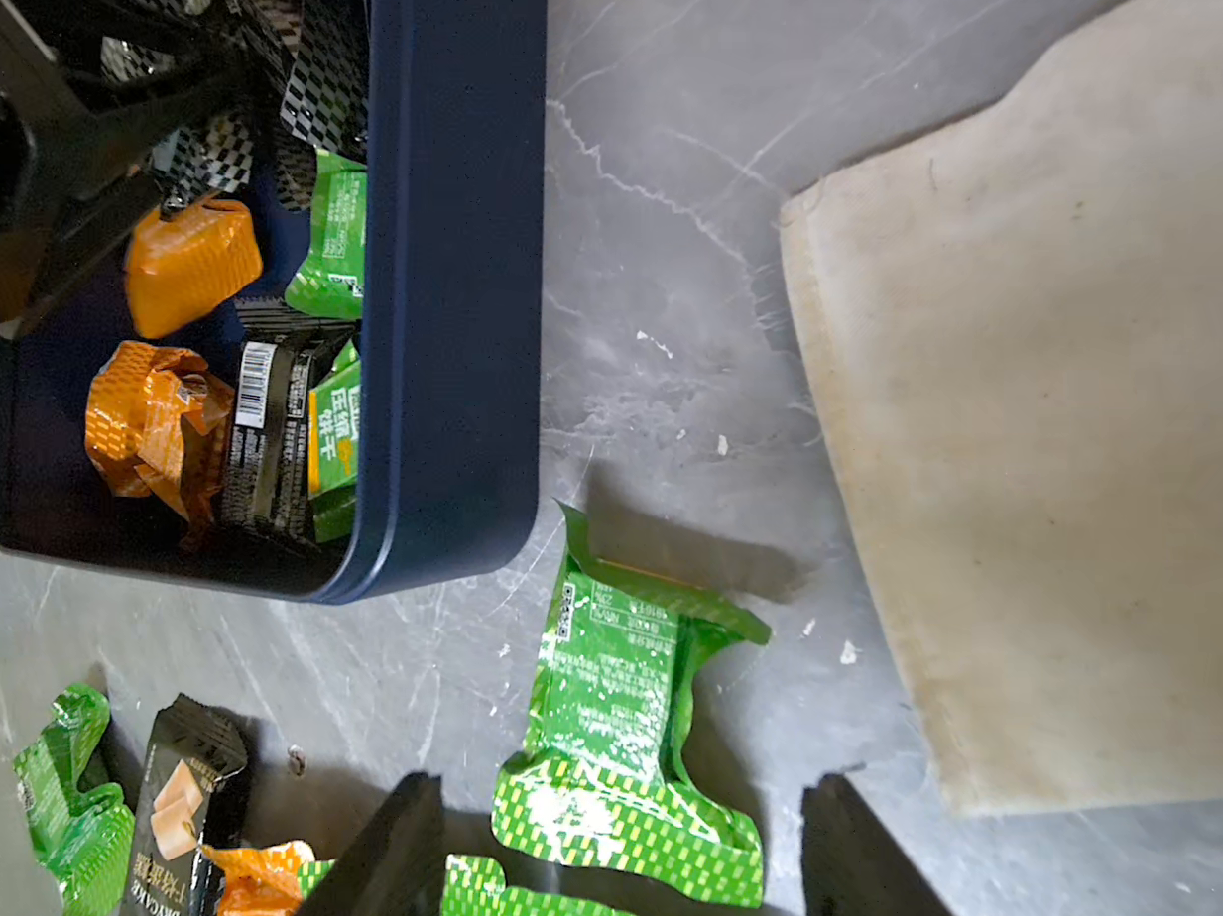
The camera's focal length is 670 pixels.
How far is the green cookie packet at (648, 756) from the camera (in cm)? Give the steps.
Actual size ≈ 7.1 cm
Edges: (622, 869), (688, 586)
Apparent size = √((688 − 622)² + (869 − 586)²) = 291 px
Distance = focal length × actual size / apparent size = 670 × 7.1 / 291 = 16.3 cm
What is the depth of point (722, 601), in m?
0.15
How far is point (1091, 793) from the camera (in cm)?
12.4
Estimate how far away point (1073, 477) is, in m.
0.13
